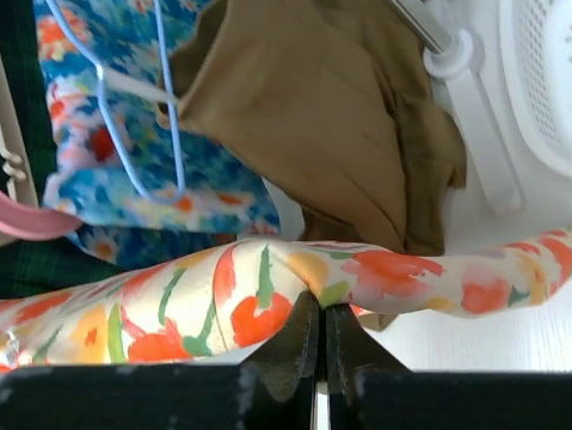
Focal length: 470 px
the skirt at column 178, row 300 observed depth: 6.7 inches
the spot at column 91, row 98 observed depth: 11.7 inches
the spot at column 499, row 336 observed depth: 17.1 inches
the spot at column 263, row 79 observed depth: 12.2 inches
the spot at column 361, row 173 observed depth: 16.3 inches
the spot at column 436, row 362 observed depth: 18.5 inches
